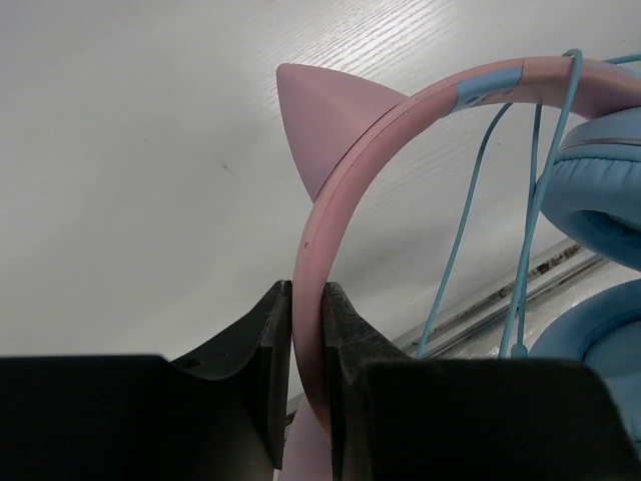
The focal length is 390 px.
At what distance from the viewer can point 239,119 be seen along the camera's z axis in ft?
0.997

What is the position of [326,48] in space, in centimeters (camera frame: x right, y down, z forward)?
(0.2, -15.2, 29.9)

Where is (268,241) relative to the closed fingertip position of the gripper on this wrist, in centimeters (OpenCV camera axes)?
(-3.7, -2.0, 16.2)

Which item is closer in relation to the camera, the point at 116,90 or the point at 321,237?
the point at 321,237

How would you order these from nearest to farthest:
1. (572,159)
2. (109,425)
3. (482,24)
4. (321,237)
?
(109,425), (321,237), (572,159), (482,24)

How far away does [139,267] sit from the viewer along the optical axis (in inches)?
12.33

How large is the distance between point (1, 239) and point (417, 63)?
357 millimetres

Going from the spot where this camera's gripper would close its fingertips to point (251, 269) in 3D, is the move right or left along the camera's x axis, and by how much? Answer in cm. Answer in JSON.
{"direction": "left", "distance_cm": 5.1}

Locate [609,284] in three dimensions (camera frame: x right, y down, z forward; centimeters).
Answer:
(22.8, 3.0, 30.9)

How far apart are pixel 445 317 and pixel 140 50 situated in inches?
12.49

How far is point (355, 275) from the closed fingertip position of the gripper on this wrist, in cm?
16.7

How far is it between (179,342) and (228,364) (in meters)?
0.271

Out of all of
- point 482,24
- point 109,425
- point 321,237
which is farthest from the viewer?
point 482,24

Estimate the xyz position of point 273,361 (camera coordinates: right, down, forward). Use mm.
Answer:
(-11, 26, 88)

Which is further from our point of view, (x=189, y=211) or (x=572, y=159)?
(x=189, y=211)

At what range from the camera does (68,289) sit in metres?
0.314

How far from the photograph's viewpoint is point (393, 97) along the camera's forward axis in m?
0.138

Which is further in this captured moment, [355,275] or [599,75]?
[355,275]

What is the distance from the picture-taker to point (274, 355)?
9.0 cm

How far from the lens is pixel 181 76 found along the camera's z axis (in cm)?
30.1

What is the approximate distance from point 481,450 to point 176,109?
0.325m

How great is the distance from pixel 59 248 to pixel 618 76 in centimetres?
36.6

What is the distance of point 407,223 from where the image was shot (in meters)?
0.310

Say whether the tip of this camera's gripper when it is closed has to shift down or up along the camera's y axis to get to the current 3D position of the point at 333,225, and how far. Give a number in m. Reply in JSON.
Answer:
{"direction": "up", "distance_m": 0.023}

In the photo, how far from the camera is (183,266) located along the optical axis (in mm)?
313

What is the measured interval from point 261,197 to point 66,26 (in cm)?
19.8

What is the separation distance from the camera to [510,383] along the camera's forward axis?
0.032 metres
